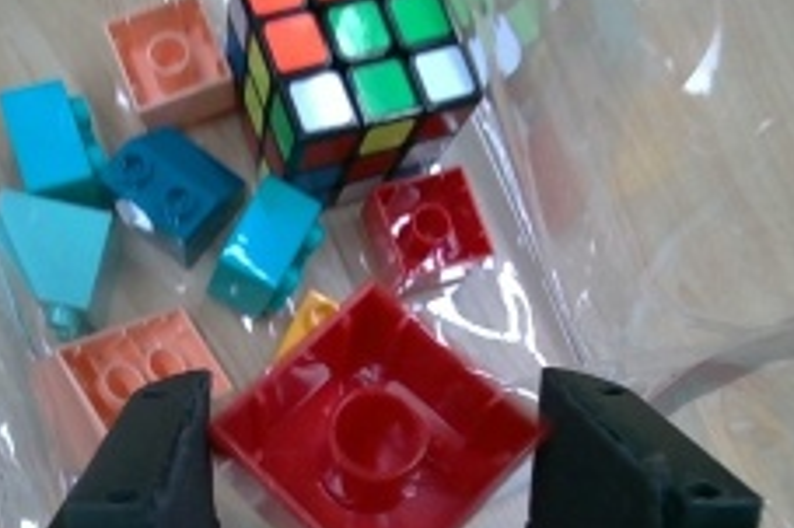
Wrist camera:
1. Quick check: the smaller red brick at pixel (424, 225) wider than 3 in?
No
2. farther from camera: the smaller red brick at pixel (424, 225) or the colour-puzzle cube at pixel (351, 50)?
The smaller red brick
